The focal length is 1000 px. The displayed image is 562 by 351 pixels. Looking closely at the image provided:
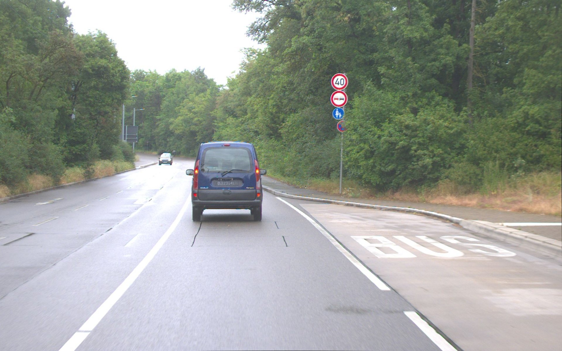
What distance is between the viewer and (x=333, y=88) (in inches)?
1699

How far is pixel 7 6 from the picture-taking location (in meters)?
76.1

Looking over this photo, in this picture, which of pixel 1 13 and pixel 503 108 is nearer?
pixel 503 108

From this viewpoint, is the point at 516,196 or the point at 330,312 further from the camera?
the point at 516,196

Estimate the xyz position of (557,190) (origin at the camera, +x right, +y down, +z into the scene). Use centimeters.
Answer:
(760, 50, 2740)

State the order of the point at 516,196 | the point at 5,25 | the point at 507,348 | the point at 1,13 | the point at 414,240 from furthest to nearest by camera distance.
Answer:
the point at 1,13, the point at 5,25, the point at 516,196, the point at 414,240, the point at 507,348

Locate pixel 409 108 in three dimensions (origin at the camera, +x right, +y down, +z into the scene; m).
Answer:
(4.37, -2.12, 33.55)

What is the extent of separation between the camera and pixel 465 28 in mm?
40699

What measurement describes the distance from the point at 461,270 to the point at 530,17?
64.9 feet

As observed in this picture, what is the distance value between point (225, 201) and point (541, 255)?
8.31 meters

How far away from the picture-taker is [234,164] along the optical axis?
22063 mm

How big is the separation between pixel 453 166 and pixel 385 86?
6.39 meters

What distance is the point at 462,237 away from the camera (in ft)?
61.8

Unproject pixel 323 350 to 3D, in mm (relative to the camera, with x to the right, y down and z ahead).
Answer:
(350, 1403, 7912)

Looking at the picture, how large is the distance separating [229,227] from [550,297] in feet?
35.5

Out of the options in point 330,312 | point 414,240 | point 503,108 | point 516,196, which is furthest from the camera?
point 503,108

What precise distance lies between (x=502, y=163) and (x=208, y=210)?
1087 cm

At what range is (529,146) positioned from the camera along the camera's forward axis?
2974 cm

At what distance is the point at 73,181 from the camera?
157ft

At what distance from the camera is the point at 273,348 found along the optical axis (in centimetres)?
799

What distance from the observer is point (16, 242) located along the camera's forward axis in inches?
659

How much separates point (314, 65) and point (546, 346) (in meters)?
33.9

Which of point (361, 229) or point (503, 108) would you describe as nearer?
point (361, 229)
